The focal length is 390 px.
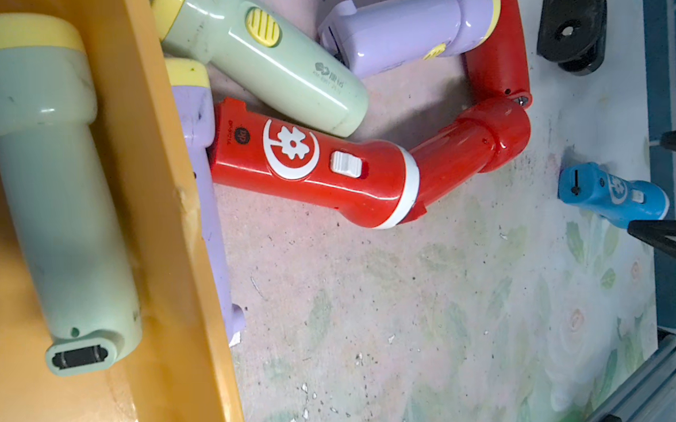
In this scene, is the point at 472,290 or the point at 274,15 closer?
the point at 274,15

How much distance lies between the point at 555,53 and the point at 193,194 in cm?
38.0

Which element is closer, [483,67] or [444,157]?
[444,157]

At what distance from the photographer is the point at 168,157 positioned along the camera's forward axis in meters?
0.114

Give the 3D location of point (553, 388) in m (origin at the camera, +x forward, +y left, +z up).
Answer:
(0.442, -0.208, -0.167)

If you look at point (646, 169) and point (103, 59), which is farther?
point (646, 169)

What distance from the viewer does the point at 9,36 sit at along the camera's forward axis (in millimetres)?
105

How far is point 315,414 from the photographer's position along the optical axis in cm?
24.3

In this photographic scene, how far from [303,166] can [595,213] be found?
0.410 meters

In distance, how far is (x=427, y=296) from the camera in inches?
12.27

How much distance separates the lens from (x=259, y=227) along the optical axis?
0.216 m

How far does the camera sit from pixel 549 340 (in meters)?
0.432

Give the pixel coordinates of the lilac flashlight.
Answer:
(200, 147)

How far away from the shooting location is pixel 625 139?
0.532m

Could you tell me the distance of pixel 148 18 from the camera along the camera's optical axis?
10.9cm

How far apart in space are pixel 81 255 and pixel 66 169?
2.9 cm

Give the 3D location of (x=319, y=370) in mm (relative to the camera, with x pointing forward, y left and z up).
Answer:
(245, 14, -95)

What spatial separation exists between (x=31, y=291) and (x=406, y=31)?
0.768 feet
